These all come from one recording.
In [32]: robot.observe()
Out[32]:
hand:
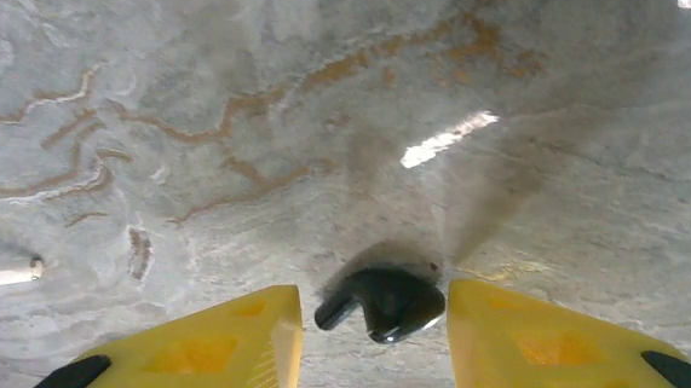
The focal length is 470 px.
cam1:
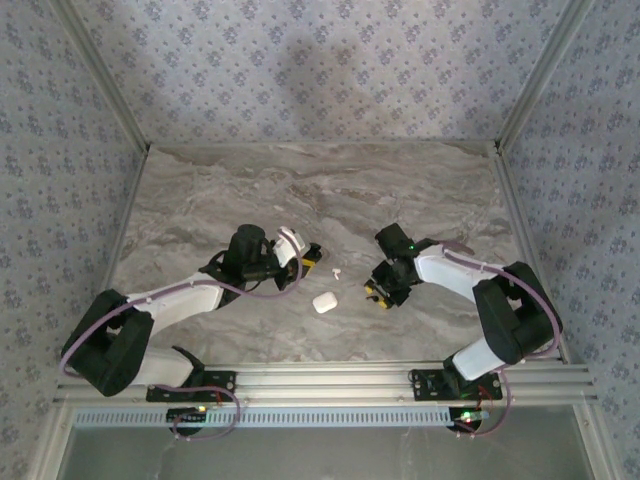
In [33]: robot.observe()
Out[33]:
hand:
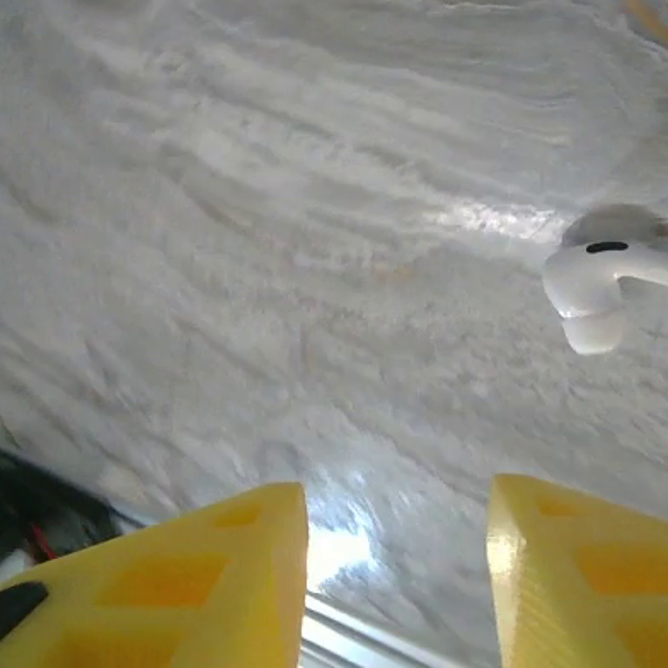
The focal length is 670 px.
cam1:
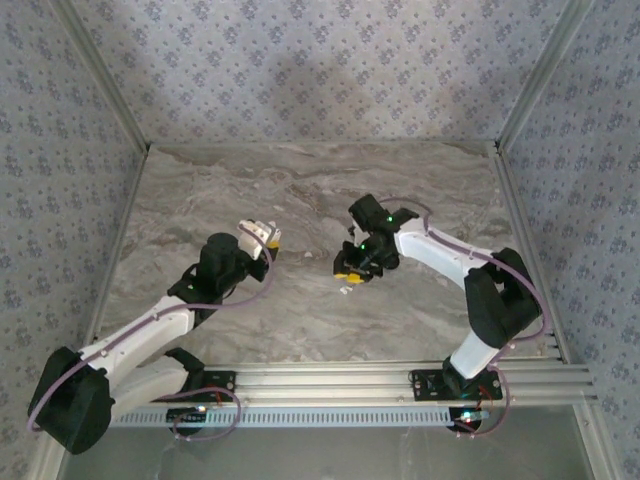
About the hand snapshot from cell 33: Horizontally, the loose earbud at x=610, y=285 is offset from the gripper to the right.
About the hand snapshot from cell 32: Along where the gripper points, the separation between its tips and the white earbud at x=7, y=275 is 31 millimeters.
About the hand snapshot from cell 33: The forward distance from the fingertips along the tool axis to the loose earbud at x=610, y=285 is 61 millimeters.
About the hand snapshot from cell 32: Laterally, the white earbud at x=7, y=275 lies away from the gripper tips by 103 millimeters left.
